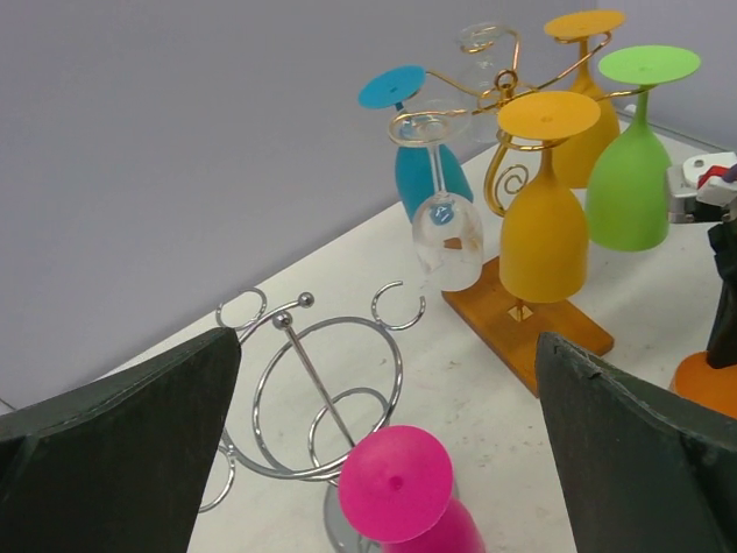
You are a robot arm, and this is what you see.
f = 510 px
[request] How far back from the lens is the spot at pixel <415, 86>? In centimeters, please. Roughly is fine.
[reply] 50 cm.
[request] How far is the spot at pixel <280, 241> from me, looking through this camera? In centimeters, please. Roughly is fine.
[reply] 85 cm.
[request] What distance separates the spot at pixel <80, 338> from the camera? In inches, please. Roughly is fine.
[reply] 30 in.
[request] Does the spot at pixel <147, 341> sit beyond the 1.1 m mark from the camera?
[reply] Nope.
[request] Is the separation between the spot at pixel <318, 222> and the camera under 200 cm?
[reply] Yep.
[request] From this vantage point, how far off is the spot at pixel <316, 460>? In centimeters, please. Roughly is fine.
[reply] 60 cm.
